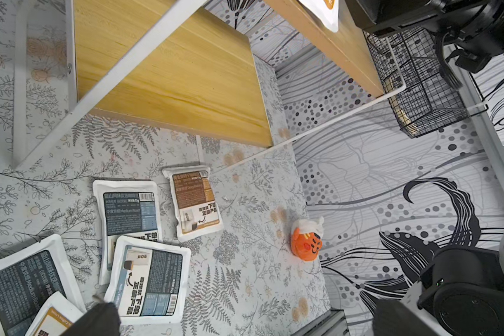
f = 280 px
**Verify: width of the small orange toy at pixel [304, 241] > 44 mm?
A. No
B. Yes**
B. Yes

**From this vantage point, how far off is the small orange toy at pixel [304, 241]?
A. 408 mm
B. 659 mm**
B. 659 mm

